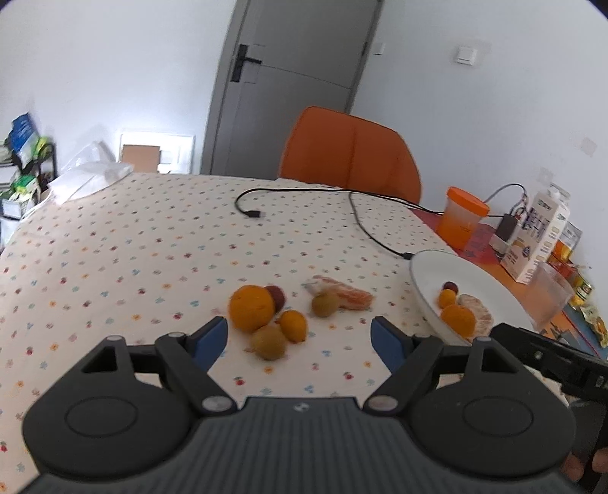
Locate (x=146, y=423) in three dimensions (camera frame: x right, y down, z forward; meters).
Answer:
(-0.034, 0.037, 0.047)

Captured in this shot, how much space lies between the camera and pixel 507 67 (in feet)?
2.20

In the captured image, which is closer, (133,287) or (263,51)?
(133,287)

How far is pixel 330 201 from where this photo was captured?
1.769 ft

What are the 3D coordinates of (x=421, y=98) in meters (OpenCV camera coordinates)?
(0.587, -0.755, 1.131)

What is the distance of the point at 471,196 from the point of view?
0.53 metres

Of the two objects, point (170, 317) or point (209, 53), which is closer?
point (170, 317)

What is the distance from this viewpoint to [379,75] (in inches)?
55.28

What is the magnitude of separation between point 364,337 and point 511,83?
3.592 feet

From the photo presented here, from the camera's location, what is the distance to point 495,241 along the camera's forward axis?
623 mm

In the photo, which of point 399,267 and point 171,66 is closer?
point 399,267

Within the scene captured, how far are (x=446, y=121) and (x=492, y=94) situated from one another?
0.877ft

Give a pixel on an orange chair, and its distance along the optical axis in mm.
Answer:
(351, 155), 821 mm

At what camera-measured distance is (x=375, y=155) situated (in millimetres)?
832

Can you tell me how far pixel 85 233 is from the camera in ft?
0.89

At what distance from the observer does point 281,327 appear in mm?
232

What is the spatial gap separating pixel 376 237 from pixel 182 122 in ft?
4.84

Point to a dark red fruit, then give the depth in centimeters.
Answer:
(277, 295), 25.1 centimeters

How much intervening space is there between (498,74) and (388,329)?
3.890 ft

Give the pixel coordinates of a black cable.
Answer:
(358, 223)
